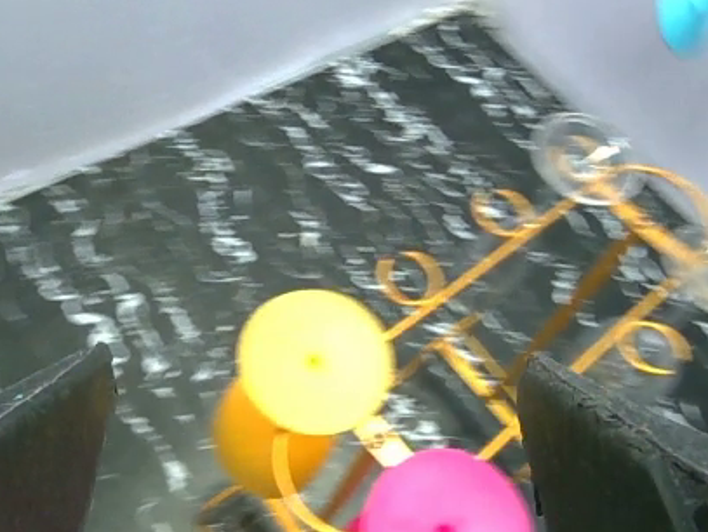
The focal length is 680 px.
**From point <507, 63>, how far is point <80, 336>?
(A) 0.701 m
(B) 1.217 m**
(A)

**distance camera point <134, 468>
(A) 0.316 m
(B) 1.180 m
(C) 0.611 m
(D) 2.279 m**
(C)

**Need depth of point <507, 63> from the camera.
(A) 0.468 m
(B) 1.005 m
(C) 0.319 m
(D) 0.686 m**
(B)

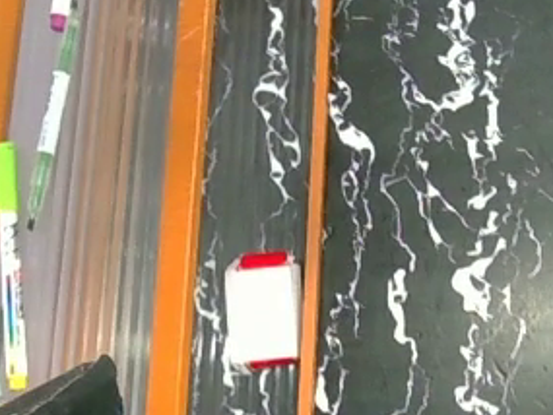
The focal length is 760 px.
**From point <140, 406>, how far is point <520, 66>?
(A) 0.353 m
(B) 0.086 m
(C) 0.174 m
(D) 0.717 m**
(A)

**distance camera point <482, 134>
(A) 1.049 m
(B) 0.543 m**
(B)

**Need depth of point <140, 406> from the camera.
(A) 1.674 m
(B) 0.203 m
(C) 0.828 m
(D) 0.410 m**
(D)

